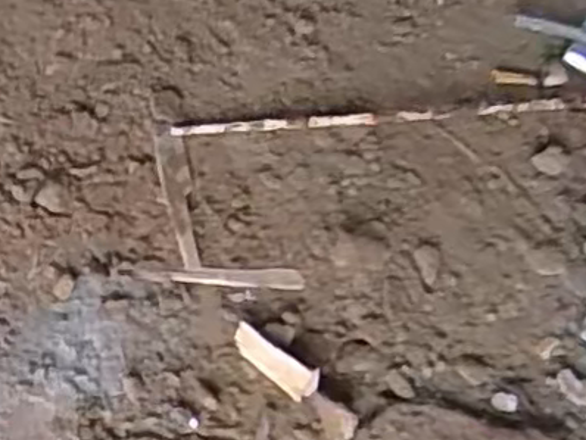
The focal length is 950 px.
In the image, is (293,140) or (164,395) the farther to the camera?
(293,140)

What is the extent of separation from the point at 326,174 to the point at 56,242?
205mm

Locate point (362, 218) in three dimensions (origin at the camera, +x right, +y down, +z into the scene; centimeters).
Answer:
(5.0, -0.1, 70.3)

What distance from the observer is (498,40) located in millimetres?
766

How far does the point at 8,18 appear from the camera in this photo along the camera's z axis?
0.750m

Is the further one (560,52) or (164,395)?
(560,52)

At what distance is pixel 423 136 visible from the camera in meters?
0.729

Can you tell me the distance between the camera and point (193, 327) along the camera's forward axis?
669mm

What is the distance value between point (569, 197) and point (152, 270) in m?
0.313

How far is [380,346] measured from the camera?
2.194ft

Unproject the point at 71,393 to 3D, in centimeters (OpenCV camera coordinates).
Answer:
(-15.2, 11.9, 64.0)

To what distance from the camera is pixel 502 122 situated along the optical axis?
74.1 cm

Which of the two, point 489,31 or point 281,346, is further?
point 489,31

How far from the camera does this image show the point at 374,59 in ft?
2.487

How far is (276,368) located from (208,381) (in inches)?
2.00

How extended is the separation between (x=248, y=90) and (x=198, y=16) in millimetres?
75

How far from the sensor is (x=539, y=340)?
686 millimetres

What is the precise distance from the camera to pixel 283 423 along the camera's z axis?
648 mm

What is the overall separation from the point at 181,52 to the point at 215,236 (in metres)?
0.154

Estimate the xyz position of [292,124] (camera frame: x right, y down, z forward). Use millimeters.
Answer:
(-1, -72, 728)

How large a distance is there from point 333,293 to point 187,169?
144mm
